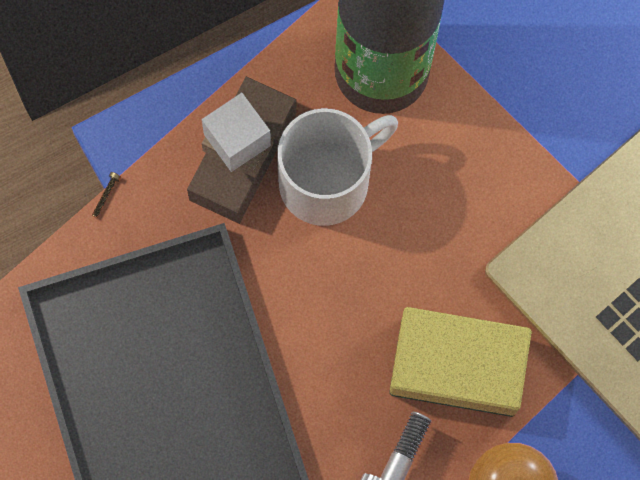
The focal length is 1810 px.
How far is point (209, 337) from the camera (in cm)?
160.5
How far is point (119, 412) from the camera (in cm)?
158.7
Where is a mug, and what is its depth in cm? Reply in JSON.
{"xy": [328, 164], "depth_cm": 164.7}
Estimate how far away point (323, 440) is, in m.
1.586
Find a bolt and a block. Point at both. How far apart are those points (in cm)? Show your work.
Bolt: pixel (106, 193), depth: about 163.3 cm
Block: pixel (236, 132), depth: about 154.8 cm
Difference in the image plane: about 13.1 cm
Depth difference = 163.3 - 154.8 = 8.5 cm
Straight-line distance = sqrt(difference in the image plane^2 + depth difference^2) = sqrt(13.1^2 + 8.5^2) = 15.6 cm
